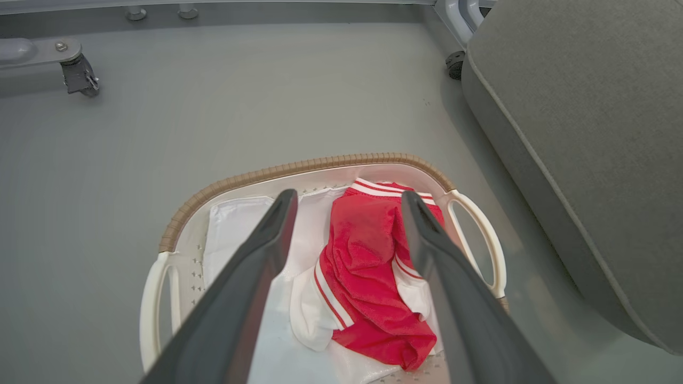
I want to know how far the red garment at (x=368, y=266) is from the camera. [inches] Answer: About 10.6 in.
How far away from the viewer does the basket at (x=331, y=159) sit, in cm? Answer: About 27.6 cm.
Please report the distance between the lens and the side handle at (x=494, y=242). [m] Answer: About 0.249 m.
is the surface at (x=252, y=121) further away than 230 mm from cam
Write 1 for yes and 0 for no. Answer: 1
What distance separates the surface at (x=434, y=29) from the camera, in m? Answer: About 0.672 m.
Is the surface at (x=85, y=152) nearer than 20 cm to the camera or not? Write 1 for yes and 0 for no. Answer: 0
